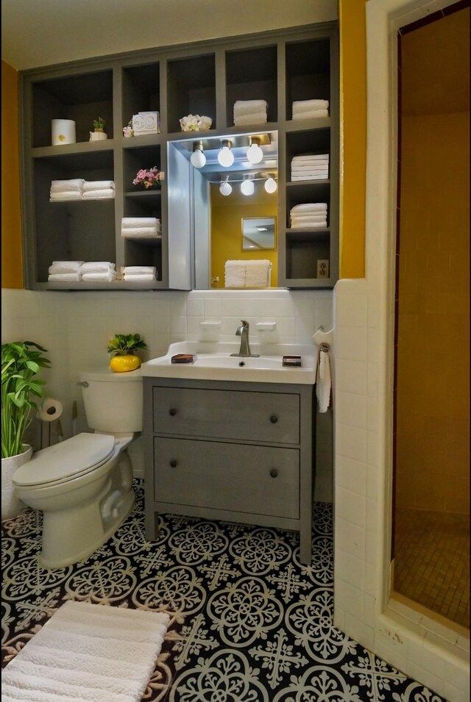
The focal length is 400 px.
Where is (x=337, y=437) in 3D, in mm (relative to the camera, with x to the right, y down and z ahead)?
(378, 322, 1492)

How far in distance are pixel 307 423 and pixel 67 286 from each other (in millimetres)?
1533

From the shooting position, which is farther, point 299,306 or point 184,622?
point 299,306

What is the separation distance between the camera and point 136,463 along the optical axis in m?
2.70

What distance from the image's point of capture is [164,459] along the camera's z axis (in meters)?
2.02

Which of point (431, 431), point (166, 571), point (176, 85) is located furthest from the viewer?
point (176, 85)

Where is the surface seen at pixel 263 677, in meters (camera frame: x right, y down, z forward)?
(0.10, 1.10, 1.35)

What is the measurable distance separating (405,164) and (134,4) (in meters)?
1.42

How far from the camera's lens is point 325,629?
1.53 m

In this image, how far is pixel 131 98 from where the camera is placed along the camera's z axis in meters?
2.24

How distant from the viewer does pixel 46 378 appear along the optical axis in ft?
8.16

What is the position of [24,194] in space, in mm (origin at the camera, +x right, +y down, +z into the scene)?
(-1207, -898, 2305)

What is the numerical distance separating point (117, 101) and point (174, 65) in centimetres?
36

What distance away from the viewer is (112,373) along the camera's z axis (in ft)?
7.40

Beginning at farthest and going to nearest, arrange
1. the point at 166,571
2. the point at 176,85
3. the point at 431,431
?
the point at 176,85 → the point at 166,571 → the point at 431,431

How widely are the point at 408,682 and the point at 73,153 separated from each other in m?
2.80

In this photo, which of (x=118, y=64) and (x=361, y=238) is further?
(x=118, y=64)

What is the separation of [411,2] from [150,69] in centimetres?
145

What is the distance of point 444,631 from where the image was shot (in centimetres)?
122

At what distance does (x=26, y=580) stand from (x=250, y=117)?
2.43 metres

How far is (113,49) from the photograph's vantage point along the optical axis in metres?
2.09

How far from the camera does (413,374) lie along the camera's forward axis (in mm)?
1465
